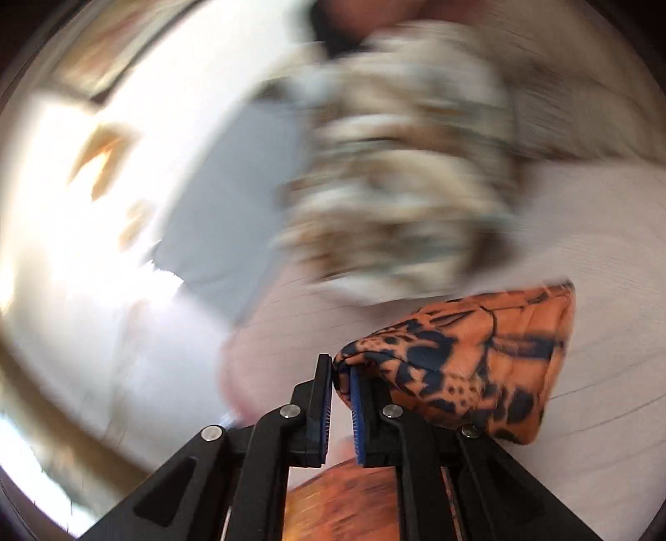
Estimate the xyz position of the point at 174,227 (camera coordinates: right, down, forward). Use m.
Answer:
(-0.411, -0.163, 0.539)

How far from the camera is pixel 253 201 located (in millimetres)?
539

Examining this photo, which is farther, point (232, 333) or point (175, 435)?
point (175, 435)

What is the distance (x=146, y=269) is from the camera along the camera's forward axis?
634 millimetres

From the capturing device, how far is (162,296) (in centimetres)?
66.7

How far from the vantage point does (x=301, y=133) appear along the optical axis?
532 mm

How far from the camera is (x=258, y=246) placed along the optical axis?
1.817 feet

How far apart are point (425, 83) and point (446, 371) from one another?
0.32 meters

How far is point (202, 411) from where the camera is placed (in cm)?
80.9

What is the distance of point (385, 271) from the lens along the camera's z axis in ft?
1.02

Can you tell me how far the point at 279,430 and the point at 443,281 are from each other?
0.26m

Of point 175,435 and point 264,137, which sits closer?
point 264,137

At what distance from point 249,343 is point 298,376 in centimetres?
12.0

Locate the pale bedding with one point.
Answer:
[604,233]

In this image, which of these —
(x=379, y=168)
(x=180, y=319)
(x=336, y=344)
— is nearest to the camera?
(x=379, y=168)

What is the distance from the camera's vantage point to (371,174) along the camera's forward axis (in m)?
0.25

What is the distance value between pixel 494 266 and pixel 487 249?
0.03m

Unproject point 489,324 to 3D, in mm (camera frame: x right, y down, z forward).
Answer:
(72, 15, 104)
